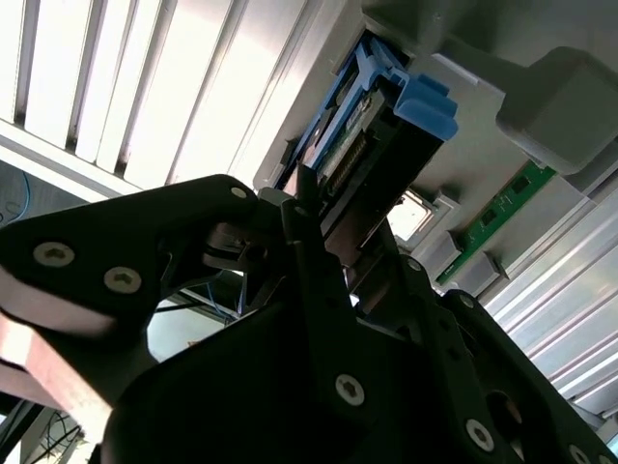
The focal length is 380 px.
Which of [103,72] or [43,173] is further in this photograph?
[43,173]

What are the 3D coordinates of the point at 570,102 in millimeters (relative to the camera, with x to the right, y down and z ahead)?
(74, -36, 106)

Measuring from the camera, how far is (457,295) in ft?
0.39

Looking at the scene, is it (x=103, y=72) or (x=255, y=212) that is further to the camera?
(x=103, y=72)

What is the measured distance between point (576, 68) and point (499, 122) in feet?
0.08

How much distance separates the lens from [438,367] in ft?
0.26

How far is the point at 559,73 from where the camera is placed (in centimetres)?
10.5

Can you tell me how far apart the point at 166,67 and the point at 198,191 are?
0.631 ft

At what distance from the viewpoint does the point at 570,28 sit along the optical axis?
21.3cm

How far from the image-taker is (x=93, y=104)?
10.76 inches

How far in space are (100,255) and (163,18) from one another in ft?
0.73

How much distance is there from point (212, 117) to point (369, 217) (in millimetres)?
180

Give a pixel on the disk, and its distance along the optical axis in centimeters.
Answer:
(359, 156), 12.1 centimeters

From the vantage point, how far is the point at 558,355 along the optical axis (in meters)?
0.35

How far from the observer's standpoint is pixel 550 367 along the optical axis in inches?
14.15

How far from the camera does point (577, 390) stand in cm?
37.0

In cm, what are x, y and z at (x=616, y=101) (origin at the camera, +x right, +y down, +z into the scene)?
(8.6, -3.6, 10.6)
